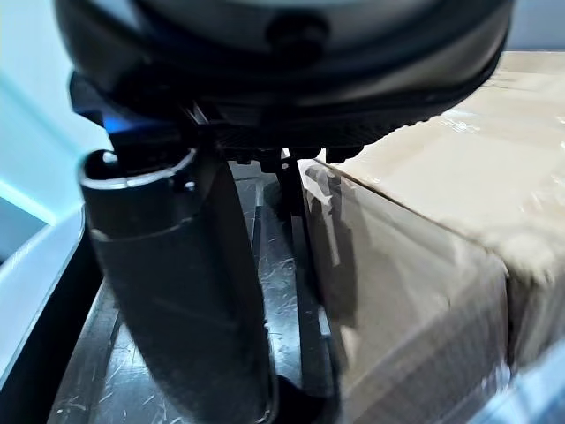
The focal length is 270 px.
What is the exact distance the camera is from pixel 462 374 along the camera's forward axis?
94 millimetres

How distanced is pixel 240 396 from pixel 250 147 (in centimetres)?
6.1

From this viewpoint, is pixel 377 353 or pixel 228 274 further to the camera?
pixel 377 353

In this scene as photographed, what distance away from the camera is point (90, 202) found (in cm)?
4.7

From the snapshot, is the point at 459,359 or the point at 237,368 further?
the point at 459,359

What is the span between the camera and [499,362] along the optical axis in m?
0.106

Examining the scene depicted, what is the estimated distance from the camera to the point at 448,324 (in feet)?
0.283

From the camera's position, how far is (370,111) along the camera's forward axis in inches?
2.22

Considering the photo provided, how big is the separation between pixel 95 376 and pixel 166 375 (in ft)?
0.173

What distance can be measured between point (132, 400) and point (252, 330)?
0.178ft

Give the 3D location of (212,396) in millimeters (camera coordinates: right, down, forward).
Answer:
(-17, 42, 64)

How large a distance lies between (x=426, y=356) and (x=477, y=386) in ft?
0.135

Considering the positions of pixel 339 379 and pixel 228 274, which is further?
pixel 339 379

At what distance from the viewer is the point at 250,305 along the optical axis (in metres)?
0.063

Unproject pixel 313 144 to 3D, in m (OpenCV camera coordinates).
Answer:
(0.008, -0.019, 0.068)

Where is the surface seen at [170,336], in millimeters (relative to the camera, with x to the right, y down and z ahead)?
(-24, 24, 56)

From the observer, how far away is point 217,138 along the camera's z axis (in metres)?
0.060

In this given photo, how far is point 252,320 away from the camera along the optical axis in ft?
0.209

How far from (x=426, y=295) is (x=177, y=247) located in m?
0.086

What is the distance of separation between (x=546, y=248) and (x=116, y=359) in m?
0.172

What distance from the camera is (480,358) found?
0.097m
